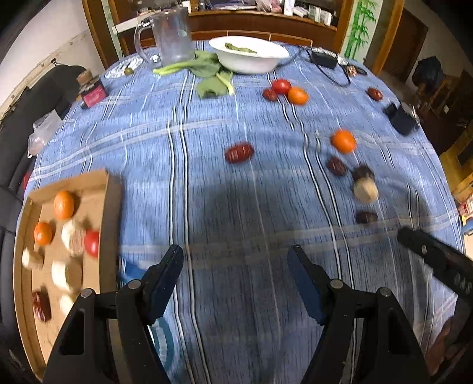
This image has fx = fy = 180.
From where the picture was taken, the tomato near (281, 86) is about 9.5 in away.
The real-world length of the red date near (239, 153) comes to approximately 1.3 in.
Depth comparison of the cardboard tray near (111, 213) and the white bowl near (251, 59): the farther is the white bowl.
